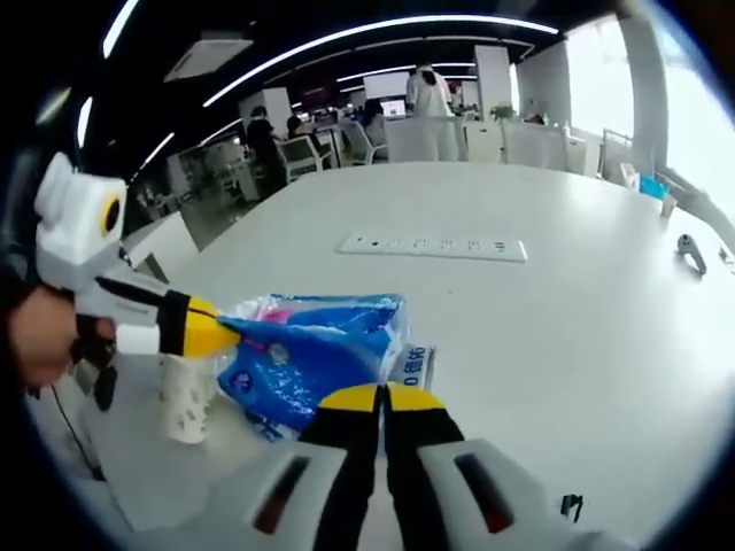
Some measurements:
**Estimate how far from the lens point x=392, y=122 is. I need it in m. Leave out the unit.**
1.09

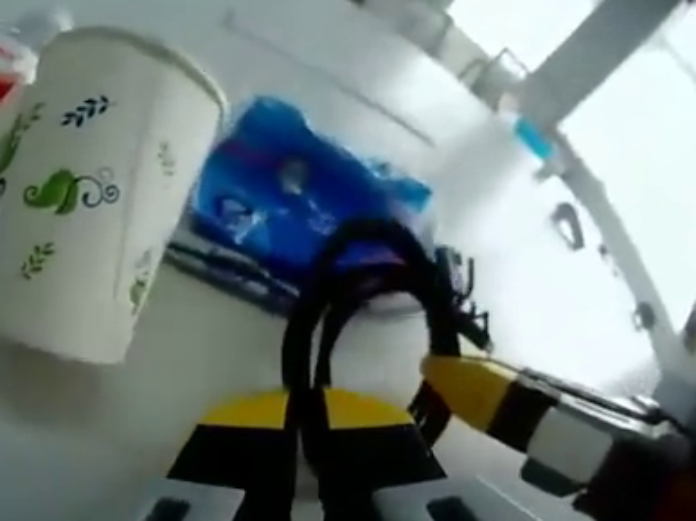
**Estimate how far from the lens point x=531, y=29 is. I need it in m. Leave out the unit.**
2.64

